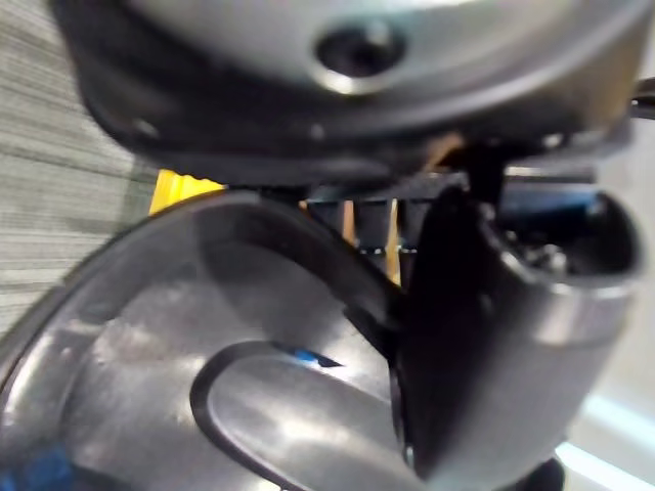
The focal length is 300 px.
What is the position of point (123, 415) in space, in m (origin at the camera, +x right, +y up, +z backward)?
(-0.070, -0.049, -0.098)

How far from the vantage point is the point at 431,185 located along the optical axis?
67 mm

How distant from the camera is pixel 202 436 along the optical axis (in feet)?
0.34

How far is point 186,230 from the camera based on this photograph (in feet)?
0.27

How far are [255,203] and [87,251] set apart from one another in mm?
855

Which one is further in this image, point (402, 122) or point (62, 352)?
point (62, 352)

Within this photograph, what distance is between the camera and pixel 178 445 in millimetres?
104

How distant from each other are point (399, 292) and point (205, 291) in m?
0.06

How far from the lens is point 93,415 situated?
0.311 feet

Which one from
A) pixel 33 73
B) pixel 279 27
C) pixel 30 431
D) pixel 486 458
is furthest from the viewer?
pixel 33 73

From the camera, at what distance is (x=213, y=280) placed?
0.09 metres

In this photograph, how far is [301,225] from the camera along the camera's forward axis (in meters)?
0.08

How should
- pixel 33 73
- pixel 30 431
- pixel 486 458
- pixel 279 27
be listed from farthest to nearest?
pixel 33 73
pixel 30 431
pixel 486 458
pixel 279 27

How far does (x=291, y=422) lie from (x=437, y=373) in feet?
0.21

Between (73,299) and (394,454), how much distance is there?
4.17 inches

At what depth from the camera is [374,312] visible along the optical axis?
84 mm

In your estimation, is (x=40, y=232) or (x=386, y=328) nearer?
(x=386, y=328)

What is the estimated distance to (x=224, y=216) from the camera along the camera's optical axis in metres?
0.08

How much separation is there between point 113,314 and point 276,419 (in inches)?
2.41

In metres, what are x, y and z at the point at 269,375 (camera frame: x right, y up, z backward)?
(-0.024, -0.038, -0.102)

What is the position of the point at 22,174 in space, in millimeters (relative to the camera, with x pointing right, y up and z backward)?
(-601, 166, -561)

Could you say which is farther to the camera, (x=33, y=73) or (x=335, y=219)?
(x=33, y=73)

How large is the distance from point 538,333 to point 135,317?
10.5 cm
